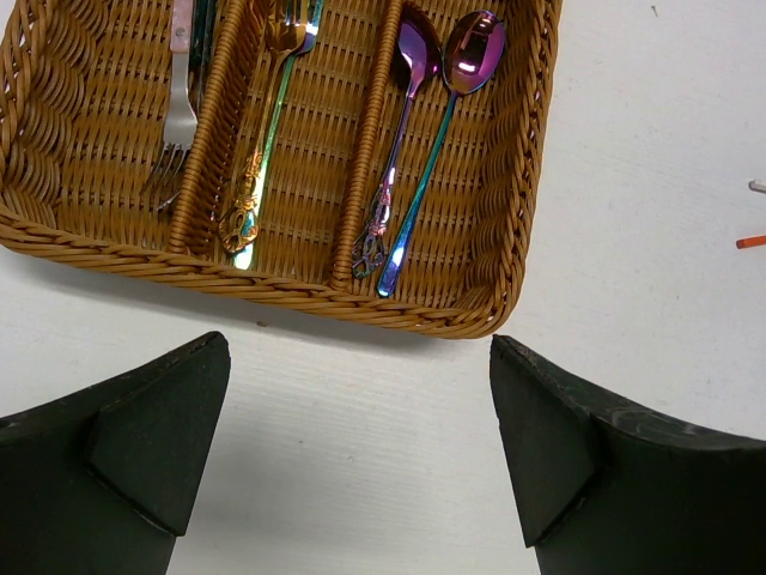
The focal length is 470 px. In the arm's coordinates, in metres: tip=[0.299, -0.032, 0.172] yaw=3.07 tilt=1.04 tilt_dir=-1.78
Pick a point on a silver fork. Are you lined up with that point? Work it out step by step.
Silver fork: pixel (180, 131)
Where the gripper would land if it went straight down: (311, 351)
Error right in the image ≈ -0.086 m
Error up in the image ≈ 0.136 m
Image right, in the arm's axes = (cos(yaw), sin(yaw)) = (cos(3.07), sin(3.07)) = (-0.997, 0.072)
Image up, in the arm's axes = (-sin(yaw), cos(yaw)) = (-0.072, -0.997)
Move = error right · image right + error up · image up = -0.086 · (-0.997, 0.072) + 0.136 · (-0.072, -0.997) = (0.076, -0.142) m
Goal = tip + move = (0.299, -0.032) + (0.076, -0.142) = (0.375, -0.174) m
Distance to move = √(0.076² + (-0.142)²) = 0.161 m
Lined up (within 0.02 m)? 0.161 ≥ 0.02, so no
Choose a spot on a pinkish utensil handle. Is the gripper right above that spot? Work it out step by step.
Pinkish utensil handle: pixel (182, 24)
Where the gripper would land if it went straight down: (311, 351)
Error right in the image ≈ -0.087 m
Error up in the image ≈ 0.202 m
Image right, in the arm's axes = (cos(yaw), sin(yaw)) = (cos(3.07), sin(3.07)) = (-0.997, 0.072)
Image up, in the arm's axes = (-sin(yaw), cos(yaw)) = (-0.072, -0.997)
Move = error right · image right + error up · image up = -0.087 · (-0.997, 0.072) + 0.202 · (-0.072, -0.997) = (0.072, -0.208) m
Goal = tip + move = (0.299, -0.032) + (0.072, -0.208) = (0.371, -0.240) m
Distance to move = √(0.072² + (-0.208)²) = 0.220 m
Lined up (within 0.02 m)? 0.220 ≥ 0.02, so no
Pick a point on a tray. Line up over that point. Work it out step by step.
Tray: pixel (86, 62)
Where the gripper would land if it went straight down: (311, 351)
Error right in the image ≈ -0.141 m
Error up in the image ≈ 0.172 m
Image right, in the arm's axes = (cos(yaw), sin(yaw)) = (cos(3.07), sin(3.07)) = (-0.997, 0.072)
Image up, in the arm's axes = (-sin(yaw), cos(yaw)) = (-0.072, -0.997)
Move = error right · image right + error up · image up = -0.141 · (-0.997, 0.072) + 0.172 · (-0.072, -0.997) = (0.128, -0.182) m
Goal = tip + move = (0.299, -0.032) + (0.128, -0.182) = (0.427, -0.214) m
Distance to move = √(0.128² + (-0.182)²) = 0.223 m
Lined up already (within 0.02 m)? 0.223 ≥ 0.02, so no
